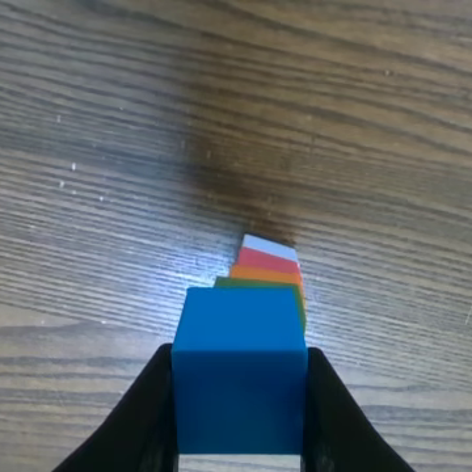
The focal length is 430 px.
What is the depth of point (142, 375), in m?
0.080
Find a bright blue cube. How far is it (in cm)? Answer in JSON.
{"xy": [237, 358], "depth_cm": 8.7}
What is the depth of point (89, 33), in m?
0.194
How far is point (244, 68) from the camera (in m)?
0.194
